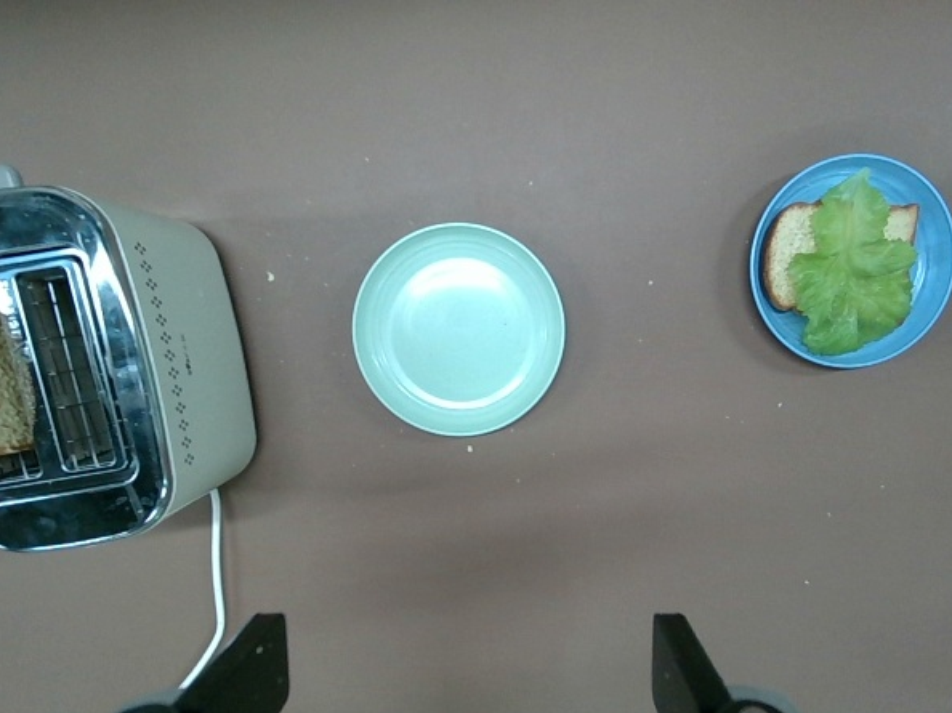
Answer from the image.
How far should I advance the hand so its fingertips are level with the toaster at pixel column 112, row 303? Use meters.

0.264

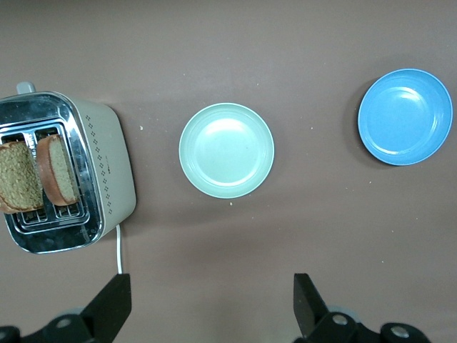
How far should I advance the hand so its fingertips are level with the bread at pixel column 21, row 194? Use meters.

0.253

